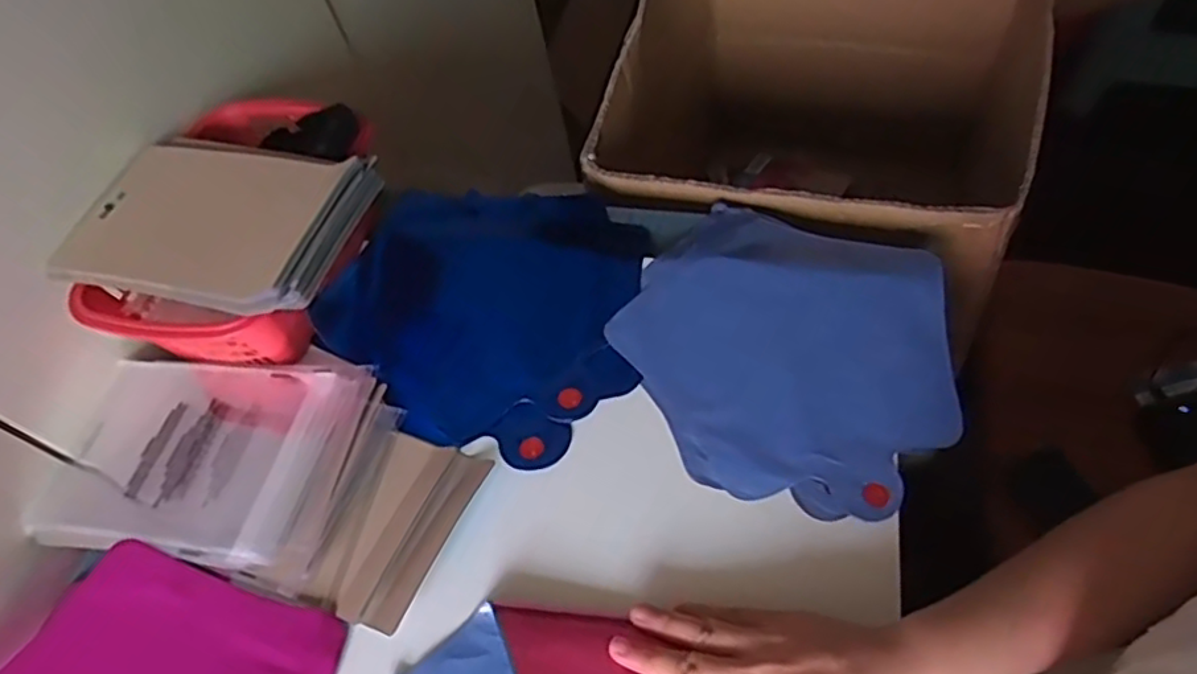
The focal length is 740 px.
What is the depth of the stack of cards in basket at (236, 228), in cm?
47.5
